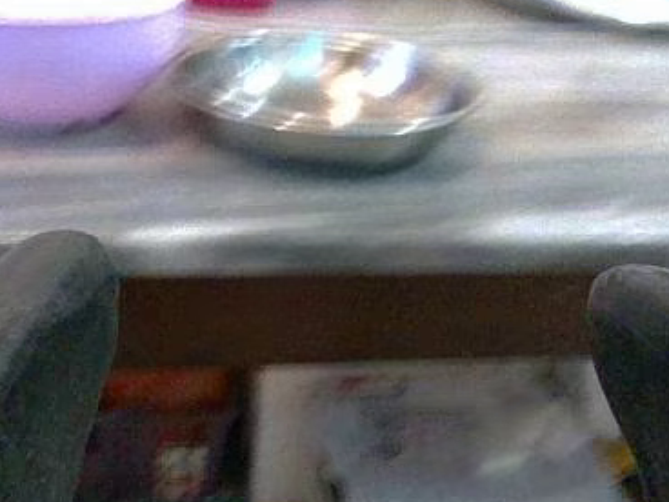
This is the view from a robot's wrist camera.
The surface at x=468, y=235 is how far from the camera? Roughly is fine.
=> around 12 in
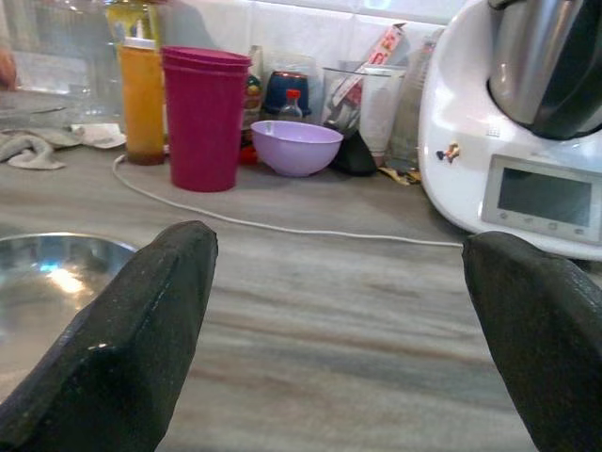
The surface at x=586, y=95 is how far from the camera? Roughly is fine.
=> around 15 in
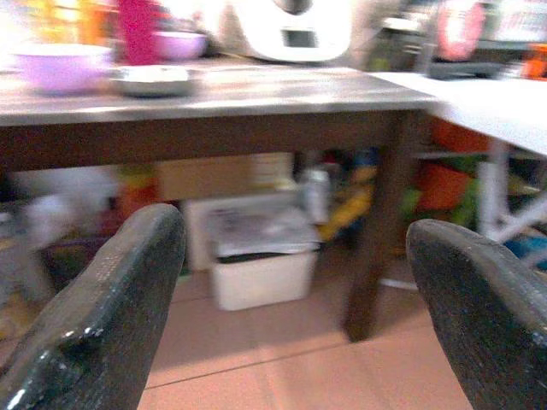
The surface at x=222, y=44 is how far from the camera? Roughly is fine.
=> around 41 in
